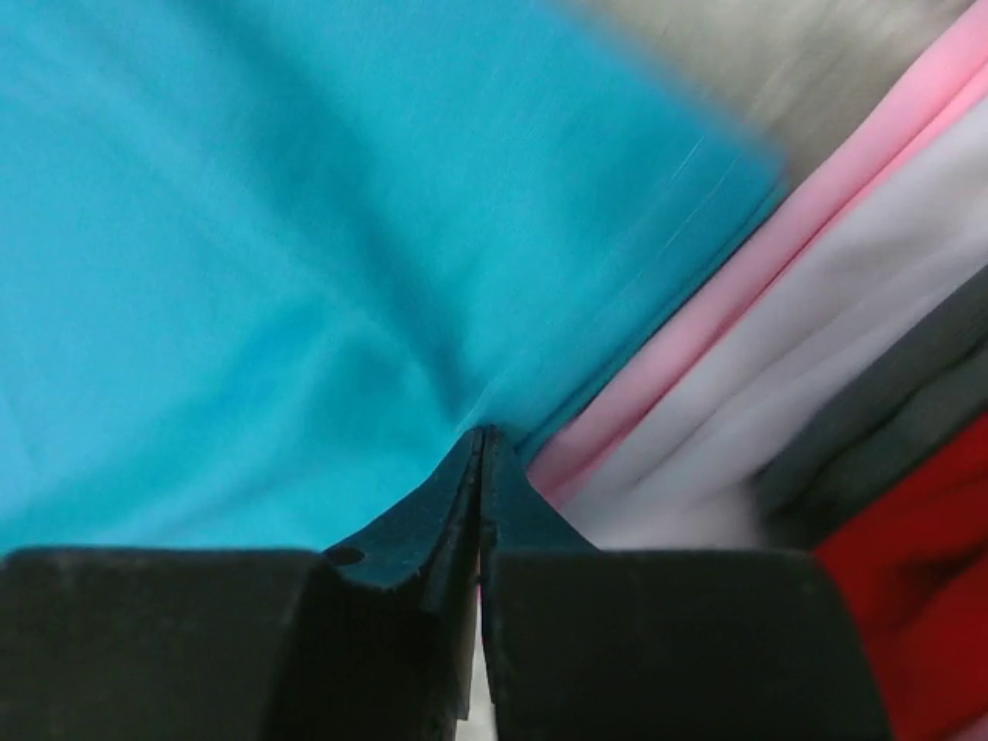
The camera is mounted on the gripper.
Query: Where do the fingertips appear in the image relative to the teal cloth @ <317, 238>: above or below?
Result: Below.
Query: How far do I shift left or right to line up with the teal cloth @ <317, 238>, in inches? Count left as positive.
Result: 1.5
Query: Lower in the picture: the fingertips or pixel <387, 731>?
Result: Pixel <387, 731>.
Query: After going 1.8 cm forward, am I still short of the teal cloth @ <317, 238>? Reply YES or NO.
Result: YES.
